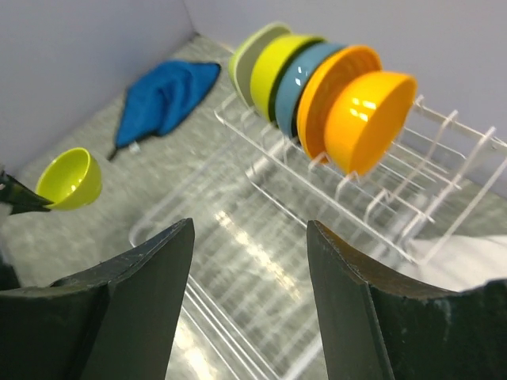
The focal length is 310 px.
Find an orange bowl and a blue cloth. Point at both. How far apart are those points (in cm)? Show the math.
Orange bowl: at (367, 116), depth ≈ 26.5 cm
Blue cloth: at (162, 98), depth ≈ 74.9 cm
Offset across the image ≈ 36.1 cm
Depth offset = 74.9 - 26.5 = 48.4 cm
Distance = √(offset across the image² + depth offset²) = √(36.1² + 48.4²) = 60.4 cm
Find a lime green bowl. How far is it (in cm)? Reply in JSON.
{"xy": [60, 186], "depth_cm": 53.5}
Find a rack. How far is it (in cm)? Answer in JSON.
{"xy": [252, 198], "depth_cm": 59.0}
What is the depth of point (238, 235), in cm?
55.8
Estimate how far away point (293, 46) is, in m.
0.316
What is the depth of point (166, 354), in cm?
11.0
